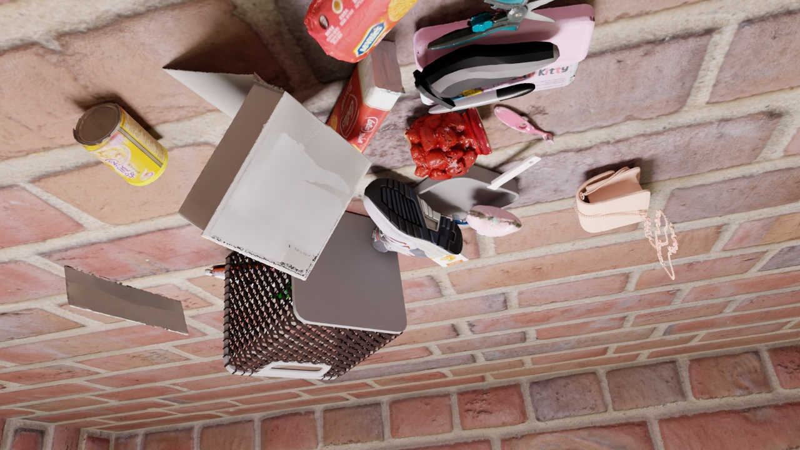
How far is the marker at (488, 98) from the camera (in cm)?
72.8
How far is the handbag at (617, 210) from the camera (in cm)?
97.9
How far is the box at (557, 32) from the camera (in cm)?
68.6
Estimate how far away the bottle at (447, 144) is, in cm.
79.4
